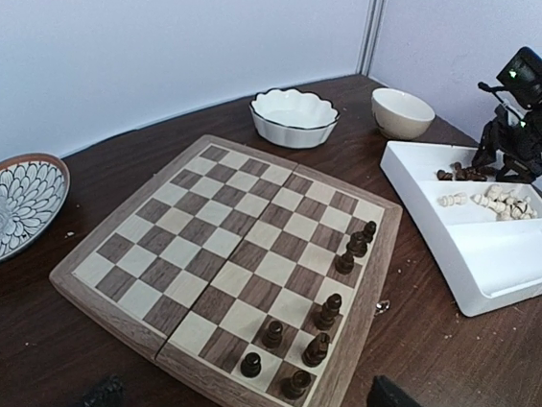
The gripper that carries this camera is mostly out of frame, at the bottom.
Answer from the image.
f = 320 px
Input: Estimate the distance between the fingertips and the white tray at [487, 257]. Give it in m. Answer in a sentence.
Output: From the end effector fingertips to the white tray at [487, 257] it is 0.399 metres.
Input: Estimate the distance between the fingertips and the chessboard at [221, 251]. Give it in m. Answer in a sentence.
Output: From the end effector fingertips to the chessboard at [221, 251] it is 0.219 metres.
